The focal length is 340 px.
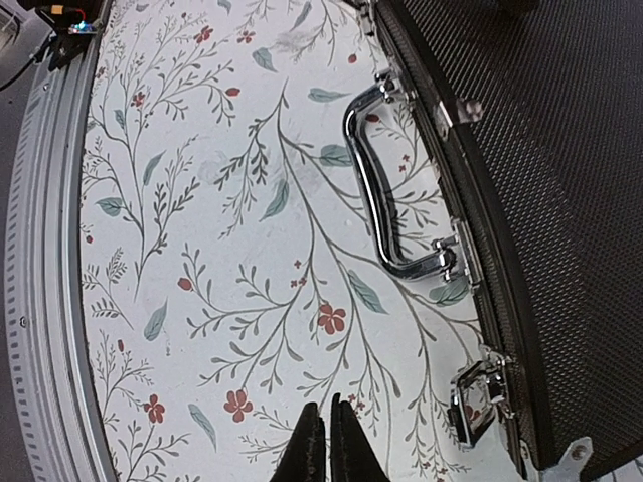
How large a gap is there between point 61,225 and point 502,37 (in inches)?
13.11

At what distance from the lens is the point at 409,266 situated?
0.530 feet

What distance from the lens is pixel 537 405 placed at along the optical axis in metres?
0.088

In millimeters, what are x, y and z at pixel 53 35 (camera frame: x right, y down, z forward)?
(-392, -300, 332)

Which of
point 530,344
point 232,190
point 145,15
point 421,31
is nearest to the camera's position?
point 530,344

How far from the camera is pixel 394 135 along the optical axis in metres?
0.185

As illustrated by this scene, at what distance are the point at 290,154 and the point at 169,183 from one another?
0.285ft

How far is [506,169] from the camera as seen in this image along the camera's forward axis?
0.106 meters

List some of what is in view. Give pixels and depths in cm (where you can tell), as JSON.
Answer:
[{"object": "silver latch", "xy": [480, 400]}, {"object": "handle", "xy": [373, 191], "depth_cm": 17.1}]

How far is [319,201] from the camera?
0.613 ft

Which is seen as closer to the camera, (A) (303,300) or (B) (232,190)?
(A) (303,300)

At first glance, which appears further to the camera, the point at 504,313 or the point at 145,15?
the point at 145,15

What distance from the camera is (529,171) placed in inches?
4.08

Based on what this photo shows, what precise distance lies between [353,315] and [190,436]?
12.6cm

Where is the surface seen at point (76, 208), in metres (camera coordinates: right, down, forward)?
(-0.204, -0.027, 0.235)

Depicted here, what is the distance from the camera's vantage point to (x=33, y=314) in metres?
0.227

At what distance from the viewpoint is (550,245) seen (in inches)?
3.84

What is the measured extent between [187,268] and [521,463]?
0.660 feet
